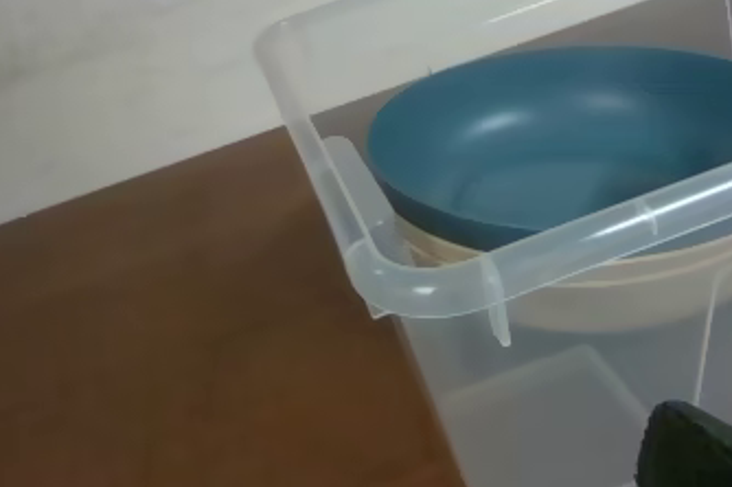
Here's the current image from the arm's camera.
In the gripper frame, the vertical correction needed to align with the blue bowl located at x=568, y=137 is 8.0 centimetres down.
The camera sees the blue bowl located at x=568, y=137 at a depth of 41.2 centimetres.
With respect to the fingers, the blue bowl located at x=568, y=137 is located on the right.
